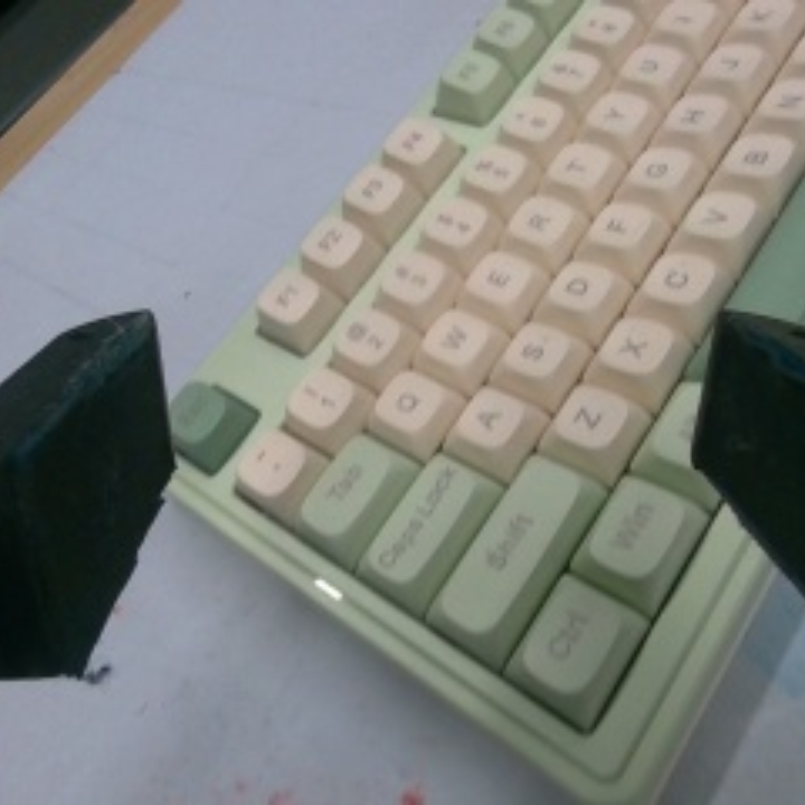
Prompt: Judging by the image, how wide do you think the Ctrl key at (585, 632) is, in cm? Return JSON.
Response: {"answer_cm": 1.6}

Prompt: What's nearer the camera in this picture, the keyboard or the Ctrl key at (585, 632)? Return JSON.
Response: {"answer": "Ctrl key"}

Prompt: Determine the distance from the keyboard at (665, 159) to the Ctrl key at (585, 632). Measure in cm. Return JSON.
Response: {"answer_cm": 11.4}

